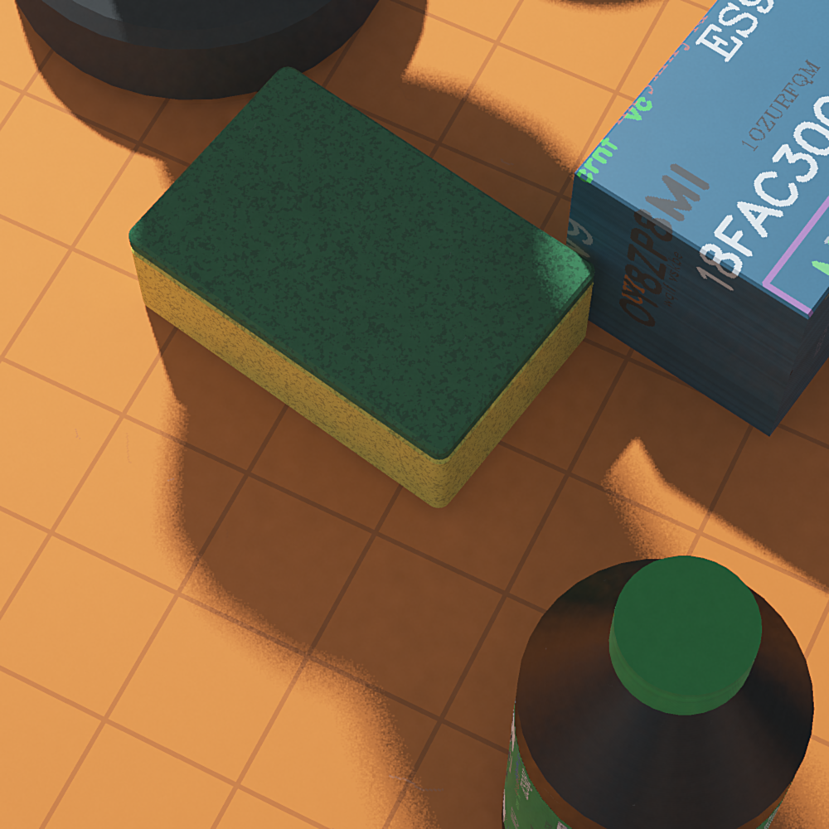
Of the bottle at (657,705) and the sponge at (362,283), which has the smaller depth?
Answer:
the bottle
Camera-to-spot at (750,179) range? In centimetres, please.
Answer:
around 60.8cm
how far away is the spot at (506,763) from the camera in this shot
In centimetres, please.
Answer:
around 61.9cm
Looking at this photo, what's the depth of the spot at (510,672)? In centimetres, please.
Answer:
around 62.9cm
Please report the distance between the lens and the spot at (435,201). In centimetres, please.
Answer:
around 64.5cm
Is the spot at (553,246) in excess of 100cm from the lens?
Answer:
no
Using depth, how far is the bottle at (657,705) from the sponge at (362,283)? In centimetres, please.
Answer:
around 19.6cm
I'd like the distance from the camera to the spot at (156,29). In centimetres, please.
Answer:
around 67.6cm
